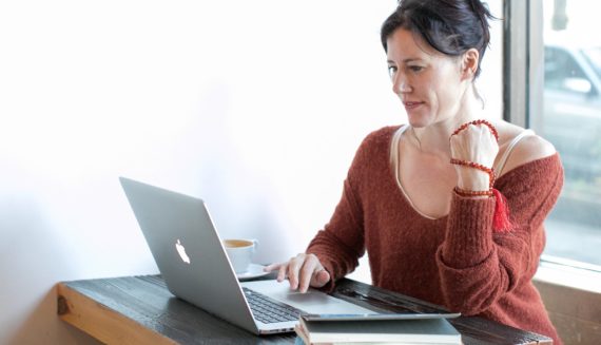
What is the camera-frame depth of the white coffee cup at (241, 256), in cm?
260.3
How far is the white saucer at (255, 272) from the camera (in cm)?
260.0
